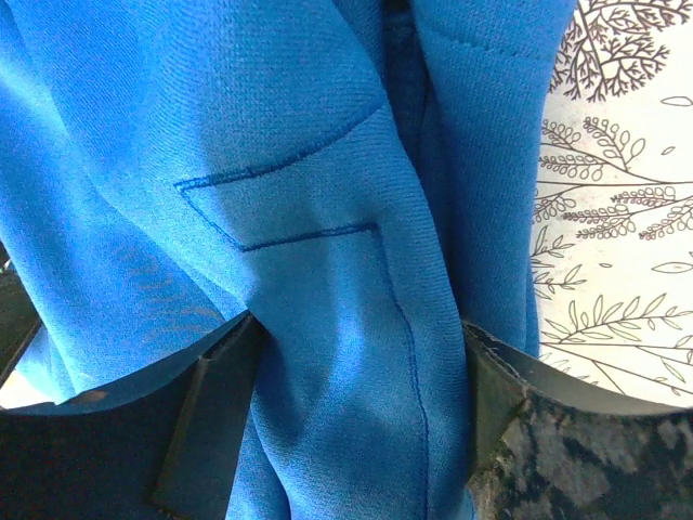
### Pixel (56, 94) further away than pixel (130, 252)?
no

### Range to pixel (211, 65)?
0.090 m

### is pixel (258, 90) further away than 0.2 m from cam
no

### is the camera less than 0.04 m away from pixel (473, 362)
no

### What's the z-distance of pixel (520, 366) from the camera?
0.091 m

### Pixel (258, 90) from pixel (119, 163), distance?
0.057 m

